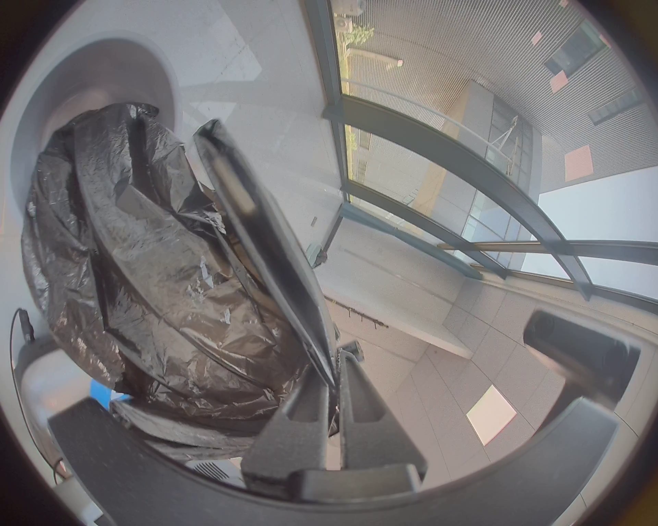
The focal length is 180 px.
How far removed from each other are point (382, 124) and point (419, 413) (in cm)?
383.7

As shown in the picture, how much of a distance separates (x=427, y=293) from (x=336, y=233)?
6.993 ft

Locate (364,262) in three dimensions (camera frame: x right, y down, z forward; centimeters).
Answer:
(67.9, -0.7, 334.7)

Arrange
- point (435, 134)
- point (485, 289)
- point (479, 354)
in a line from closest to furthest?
point (435, 134) < point (479, 354) < point (485, 289)

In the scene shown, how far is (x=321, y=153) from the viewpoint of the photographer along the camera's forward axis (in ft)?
4.012

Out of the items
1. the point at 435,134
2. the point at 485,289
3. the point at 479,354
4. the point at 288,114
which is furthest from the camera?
the point at 485,289

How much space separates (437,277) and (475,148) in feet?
9.311

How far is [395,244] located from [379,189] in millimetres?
1370

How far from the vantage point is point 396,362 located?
3.272 meters

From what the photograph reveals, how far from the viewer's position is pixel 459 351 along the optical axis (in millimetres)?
2141

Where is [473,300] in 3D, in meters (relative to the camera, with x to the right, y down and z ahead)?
(2.530, 0.650, 2.565)

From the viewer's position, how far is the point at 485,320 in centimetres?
206.4

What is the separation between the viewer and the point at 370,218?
3.083m

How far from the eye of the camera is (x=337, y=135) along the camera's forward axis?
3.951ft

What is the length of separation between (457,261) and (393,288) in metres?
1.296

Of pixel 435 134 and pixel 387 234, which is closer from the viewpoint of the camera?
pixel 435 134

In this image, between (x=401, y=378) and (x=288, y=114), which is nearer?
(x=288, y=114)

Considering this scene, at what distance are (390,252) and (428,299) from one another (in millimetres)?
1206

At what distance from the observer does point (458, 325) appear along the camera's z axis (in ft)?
8.648

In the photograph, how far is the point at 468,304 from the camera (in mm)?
2630

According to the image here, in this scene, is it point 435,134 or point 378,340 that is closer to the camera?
point 435,134

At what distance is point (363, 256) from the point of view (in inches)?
131.78

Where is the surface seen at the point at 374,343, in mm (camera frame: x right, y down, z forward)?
(919, 1613, 3338)
